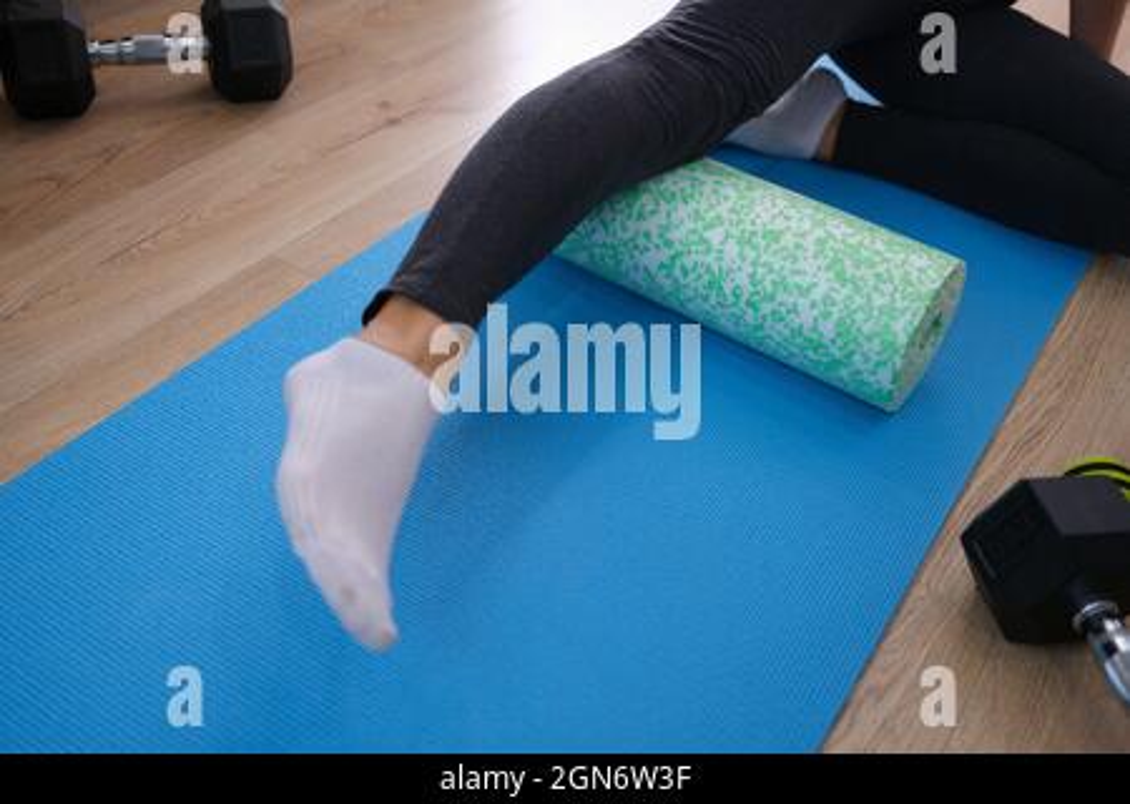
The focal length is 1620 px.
### Measured side to side, is the green patterned foam roller at pixel (779, 275) larger than 0.3 meters?
1. No 2. Yes
1.

### Give your best guess for how wide the white sock at pixel (352, 476) is.
1. 0.2 meters 2. 0.1 meters
2.

### Which has the larger distance to the camera, the white sock at pixel (352, 476) or the dumbbell handle at pixel (144, 48)?
1. the white sock 2. the dumbbell handle
2.

